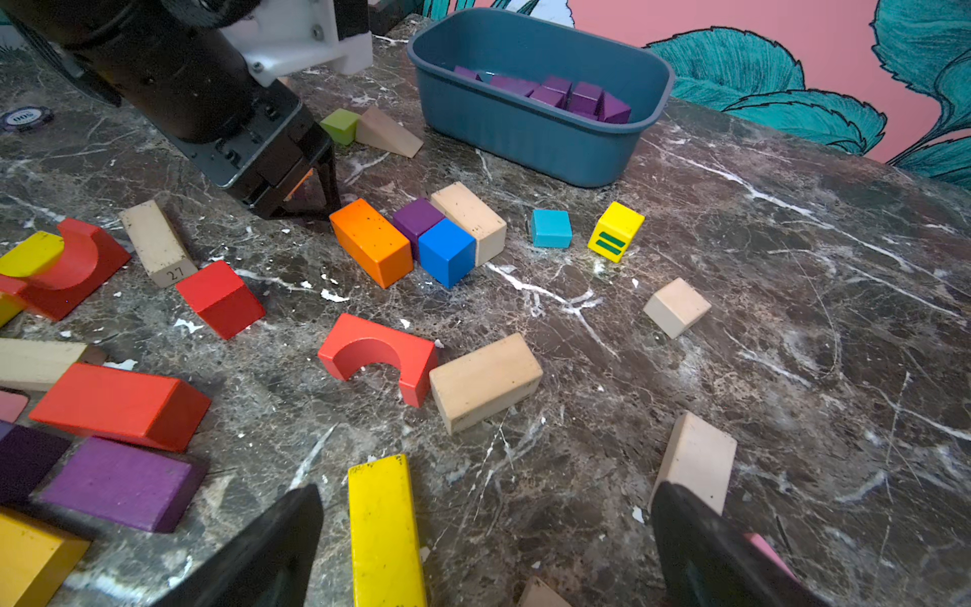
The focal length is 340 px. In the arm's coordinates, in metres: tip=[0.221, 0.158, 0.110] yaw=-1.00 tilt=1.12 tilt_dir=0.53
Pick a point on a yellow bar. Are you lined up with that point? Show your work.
Yellow bar: pixel (389, 582)
Where the gripper would land, going straight down: (467, 544)
Error right in the image ≈ -0.035 m
Error up in the image ≈ -0.016 m
Image right, in the arm's axes = (cos(yaw), sin(yaw)) = (cos(-1.00), sin(-1.00)) = (0.540, -0.841)
Image up, in the arm's axes = (-sin(yaw), cos(yaw)) = (0.841, 0.540)
Move = error right · image right + error up · image up = -0.035 · (0.540, -0.841) + (-0.016) · (0.841, 0.540) = (-0.032, 0.021) m
Target = tip + move = (0.221, 0.158) + (-0.032, 0.021) = (0.189, 0.179) m
Length of the move = √((-0.032)² + 0.021²) = 0.038 m
Lined up (within 0.02 m)? 0.038 ≥ 0.02, so no
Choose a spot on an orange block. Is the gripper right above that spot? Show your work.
Orange block: pixel (379, 247)
Where the gripper would land, going straight down: (467, 544)
Error right in the image ≈ -0.068 m
Error up in the image ≈ 0.160 m
Image right, in the arm's axes = (cos(yaw), sin(yaw)) = (cos(-1.00), sin(-1.00)) = (0.540, -0.841)
Image up, in the arm's axes = (-sin(yaw), cos(yaw)) = (0.841, 0.540)
Move = error right · image right + error up · image up = -0.068 · (0.540, -0.841) + 0.160 · (0.841, 0.540) = (0.098, 0.144) m
Target = tip + move = (0.221, 0.158) + (0.098, 0.144) = (0.319, 0.302) m
Length of the move = √(0.098² + 0.144²) = 0.174 m
Lined up (within 0.02 m)? 0.174 ≥ 0.02, so no
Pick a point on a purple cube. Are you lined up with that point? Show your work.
Purple cube: pixel (119, 483)
Where the gripper would land, going straight down: (467, 544)
Error right in the image ≈ -0.171 m
Error up in the image ≈ 0.020 m
Image right, in the arm's axes = (cos(yaw), sin(yaw)) = (cos(-1.00), sin(-1.00)) = (0.540, -0.841)
Image up, in the arm's axes = (-sin(yaw), cos(yaw)) = (0.841, 0.540)
Move = error right · image right + error up · image up = -0.171 · (0.540, -0.841) + 0.020 · (0.841, 0.540) = (-0.076, 0.155) m
Target = tip + move = (0.221, 0.158) + (-0.076, 0.155) = (0.145, 0.313) m
Length of the move = √((-0.076)² + 0.155²) = 0.173 m
Lined up (within 0.02 m)? 0.173 ≥ 0.02, so no
